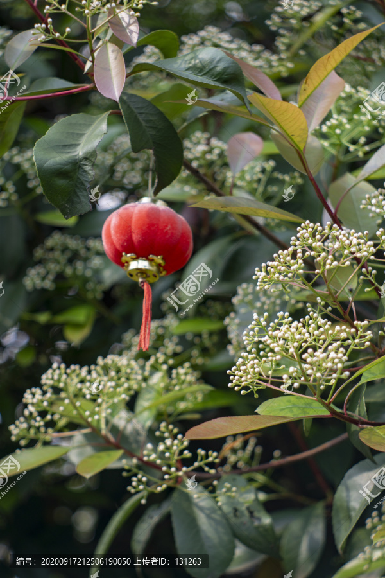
Question: Camera-to-red lantern ornament located at <147, 248> range, in inches? Tell me briefly.
Answer: Roughly 19.5 in from the viewpoint.

Question: Give an estimate of the distance between the white flower bud cluster located at <108, 386> and the gold metal cap on lantern located at <144, 267>. Give it in inches. Tell me briefly.
Answer: Estimated: 5.0 in.

Question: Who's closer to the camera, the gold metal cap on lantern located at <144, 267> or the branch located at <276, 462>? Tell me briefly.
Answer: The gold metal cap on lantern, it seems.

Question: How long is the red lantern ornament located at <147, 248> in actual size, in inches? Tell me briefly.
Answer: Looks like 3.8 in.

Question: Estimate, in the real 3D scene, the distance from the red lantern ornament located at <147, 248> to the branch located at <276, 462>. Give it in inches. Tell me briefly.
Answer: approx 8.6 in

Question: how far away is the white flower bud cluster located at <108, 386> from the camera in this shot
Give it in inches. Tell me briefly.
Answer: It's 23.0 in away.

Question: How wide does the red lantern ornament located at <147, 248> measure, in inches? Tell me briefly.
Answer: 2.2 in

